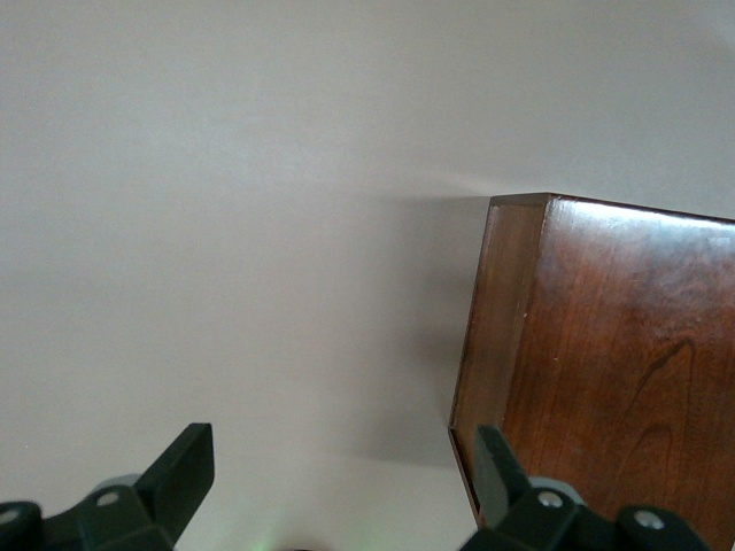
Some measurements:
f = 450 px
Suppose you drive the end effector forward by 500 mm. Would you still come up short of the box at (609, 346)? (Y/N)
N

Tell me whether the box at (609, 346) sits left of the fingers. (Y/N)
N

